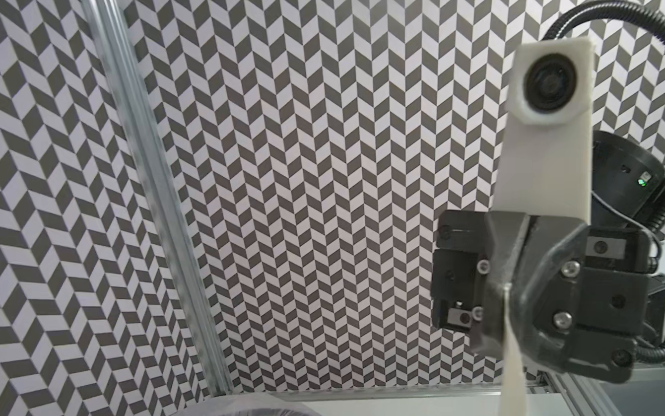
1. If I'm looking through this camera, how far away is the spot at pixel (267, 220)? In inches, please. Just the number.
25.4
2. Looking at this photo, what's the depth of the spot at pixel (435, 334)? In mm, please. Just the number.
683
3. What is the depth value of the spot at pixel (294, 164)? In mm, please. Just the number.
612
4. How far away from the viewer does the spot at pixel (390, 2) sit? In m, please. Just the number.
0.521
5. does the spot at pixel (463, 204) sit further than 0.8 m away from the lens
nope
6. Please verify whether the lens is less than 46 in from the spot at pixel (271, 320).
yep
